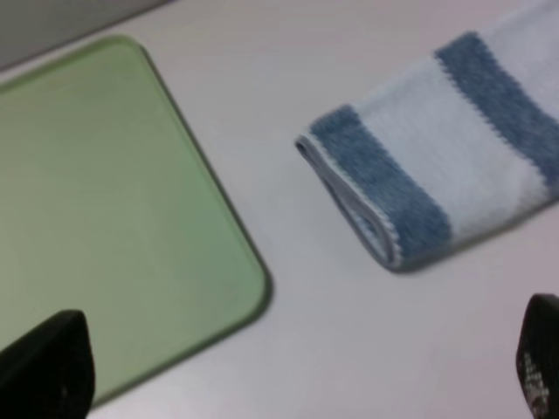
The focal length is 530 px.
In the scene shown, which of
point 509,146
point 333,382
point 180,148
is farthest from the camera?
point 180,148

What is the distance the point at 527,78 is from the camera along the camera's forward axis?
476mm

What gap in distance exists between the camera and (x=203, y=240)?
46.0 cm

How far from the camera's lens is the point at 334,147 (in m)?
0.458

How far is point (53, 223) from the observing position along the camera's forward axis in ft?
1.602

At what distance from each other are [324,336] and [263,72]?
0.281 meters

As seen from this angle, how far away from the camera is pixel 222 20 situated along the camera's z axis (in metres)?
0.593

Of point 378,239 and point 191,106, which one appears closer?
point 378,239

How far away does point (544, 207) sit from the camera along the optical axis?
0.440 meters

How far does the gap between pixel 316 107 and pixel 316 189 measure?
9.2cm

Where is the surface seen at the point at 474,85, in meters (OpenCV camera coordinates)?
(0.174, -0.108, 0.476)

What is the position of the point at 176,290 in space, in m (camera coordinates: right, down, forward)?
(-0.084, 0.069, 0.440)

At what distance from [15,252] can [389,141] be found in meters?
0.344

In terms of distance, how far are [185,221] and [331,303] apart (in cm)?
14.9

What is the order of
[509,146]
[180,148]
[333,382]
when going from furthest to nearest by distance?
[180,148]
[509,146]
[333,382]

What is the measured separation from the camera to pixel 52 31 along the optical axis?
58.9 cm

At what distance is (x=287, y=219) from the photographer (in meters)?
0.462

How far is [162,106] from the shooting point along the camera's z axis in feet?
1.778

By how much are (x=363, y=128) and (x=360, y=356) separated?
193mm

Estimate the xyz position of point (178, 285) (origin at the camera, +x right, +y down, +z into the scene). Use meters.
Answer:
(-0.083, 0.065, 0.442)

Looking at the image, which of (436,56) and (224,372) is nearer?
(224,372)

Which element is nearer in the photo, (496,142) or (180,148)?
(496,142)

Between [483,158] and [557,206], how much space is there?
7.0 centimetres
